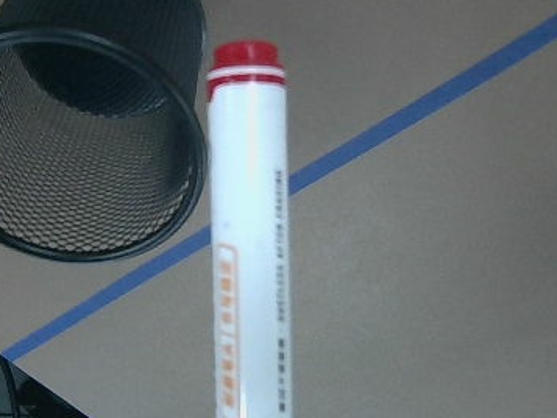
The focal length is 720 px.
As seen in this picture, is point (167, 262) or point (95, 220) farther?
point (167, 262)

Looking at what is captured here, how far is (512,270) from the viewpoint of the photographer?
0.408 metres

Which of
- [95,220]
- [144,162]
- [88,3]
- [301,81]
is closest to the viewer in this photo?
[88,3]

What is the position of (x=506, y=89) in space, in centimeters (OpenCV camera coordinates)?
(10.2, -5.4, 33.9)

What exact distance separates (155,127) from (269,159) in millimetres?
203

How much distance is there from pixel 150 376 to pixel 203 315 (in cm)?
6.8

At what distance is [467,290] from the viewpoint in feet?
1.366

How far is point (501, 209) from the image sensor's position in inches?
15.02

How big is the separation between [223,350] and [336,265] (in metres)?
0.278

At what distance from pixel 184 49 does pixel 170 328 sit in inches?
8.69

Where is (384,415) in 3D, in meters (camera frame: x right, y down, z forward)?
(0.069, 0.137, 0.487)

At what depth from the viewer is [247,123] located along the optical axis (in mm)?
127

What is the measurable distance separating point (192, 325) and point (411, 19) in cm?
21.7

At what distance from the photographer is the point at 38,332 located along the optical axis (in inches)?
17.05

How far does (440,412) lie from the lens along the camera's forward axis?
486 millimetres

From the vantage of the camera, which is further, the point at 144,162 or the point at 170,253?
the point at 170,253

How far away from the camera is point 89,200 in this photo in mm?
287

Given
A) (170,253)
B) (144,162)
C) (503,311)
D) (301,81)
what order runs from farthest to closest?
(503,311), (170,253), (301,81), (144,162)

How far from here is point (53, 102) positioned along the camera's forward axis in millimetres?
329

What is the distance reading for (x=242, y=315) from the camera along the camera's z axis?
0.126m

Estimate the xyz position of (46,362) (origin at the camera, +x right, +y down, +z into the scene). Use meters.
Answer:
(-0.149, 0.099, 0.451)

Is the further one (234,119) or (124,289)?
(124,289)

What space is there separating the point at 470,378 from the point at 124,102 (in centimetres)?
27.8
